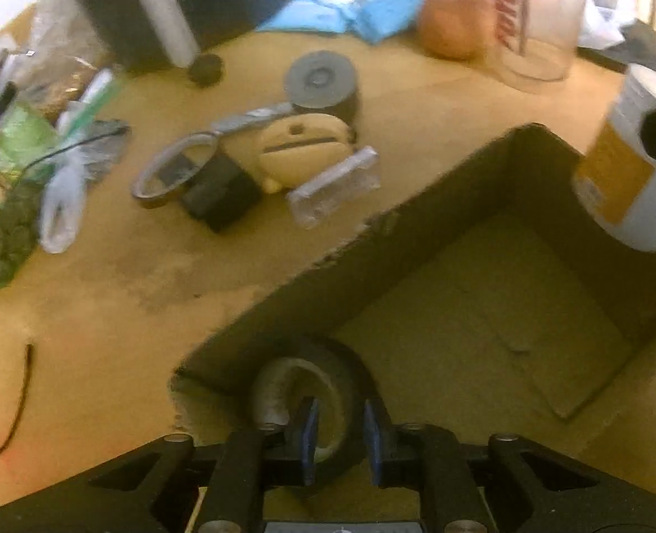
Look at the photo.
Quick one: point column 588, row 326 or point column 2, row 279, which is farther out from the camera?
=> Looks like point column 2, row 279.
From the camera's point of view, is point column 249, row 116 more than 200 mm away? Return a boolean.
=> true
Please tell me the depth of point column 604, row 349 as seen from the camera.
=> 200 mm or so.
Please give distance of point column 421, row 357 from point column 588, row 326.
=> Best guess: 104 mm.
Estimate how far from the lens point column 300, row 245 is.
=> About 284 mm.
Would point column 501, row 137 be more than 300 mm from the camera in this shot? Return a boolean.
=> false
